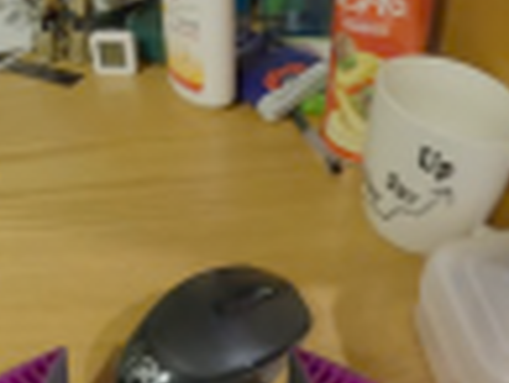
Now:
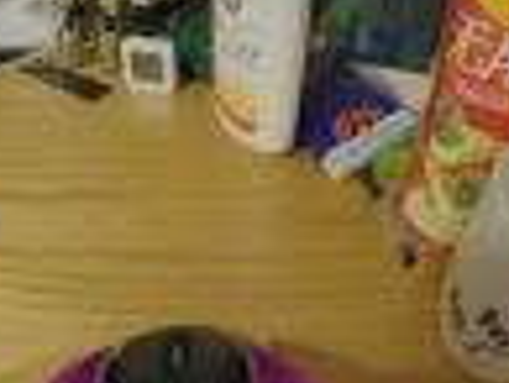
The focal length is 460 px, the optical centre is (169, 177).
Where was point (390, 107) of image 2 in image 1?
[311, 61]
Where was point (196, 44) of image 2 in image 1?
[151, 33]
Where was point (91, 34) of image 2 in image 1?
[62, 34]
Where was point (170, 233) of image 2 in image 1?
[140, 168]
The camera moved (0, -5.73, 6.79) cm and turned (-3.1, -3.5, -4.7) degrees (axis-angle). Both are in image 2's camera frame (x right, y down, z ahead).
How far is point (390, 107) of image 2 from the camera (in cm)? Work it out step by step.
Match in image 1: (311, 61)
Lens distortion: too large to triangulate
Depth: about 28.8 cm
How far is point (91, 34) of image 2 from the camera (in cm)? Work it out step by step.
Match in image 1: (62, 34)
Lens distortion: too large to triangulate
Depth: about 39.8 cm
